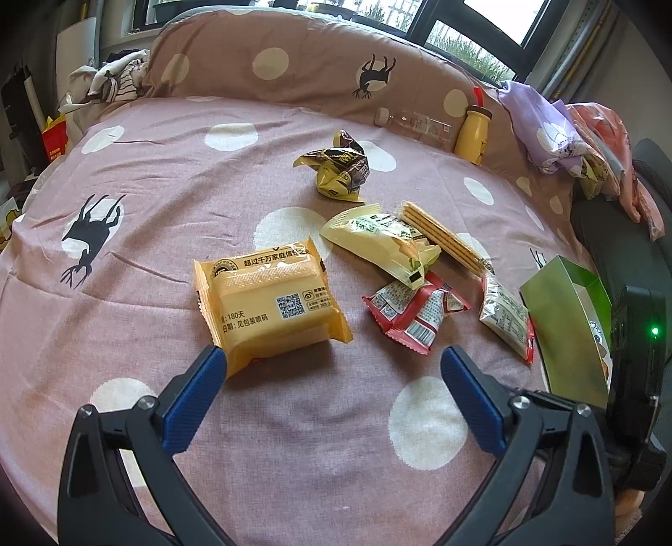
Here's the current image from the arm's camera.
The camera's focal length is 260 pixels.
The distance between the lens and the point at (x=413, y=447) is 14 centimetres.
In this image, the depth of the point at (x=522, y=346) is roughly 20 centimetres.
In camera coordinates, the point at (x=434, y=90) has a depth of 42 centimetres.
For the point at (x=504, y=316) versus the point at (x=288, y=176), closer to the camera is the point at (x=504, y=316).
